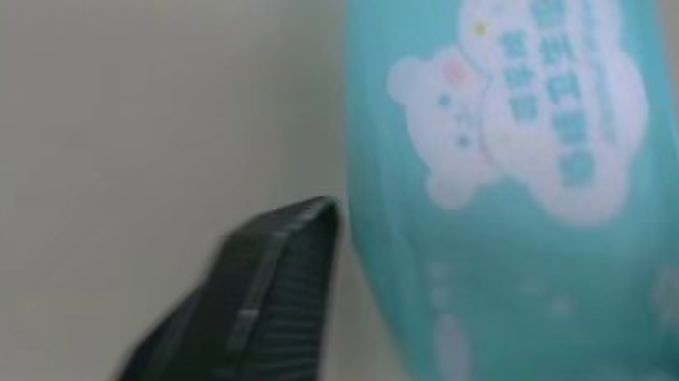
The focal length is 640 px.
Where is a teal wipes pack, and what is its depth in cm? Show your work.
Location: (532, 283)
Edges: (349, 197), (678, 126)
Span in the image = sqrt((678 - 349)^2 + (197 - 126)^2) = 337 px
Real span: about 4.7 cm
Distance from the camera = focal length * real span / span in the image = 640 * 4.7 / 337 = 8.9 cm
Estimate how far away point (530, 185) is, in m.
0.083
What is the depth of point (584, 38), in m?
0.087
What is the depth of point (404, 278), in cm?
8.5
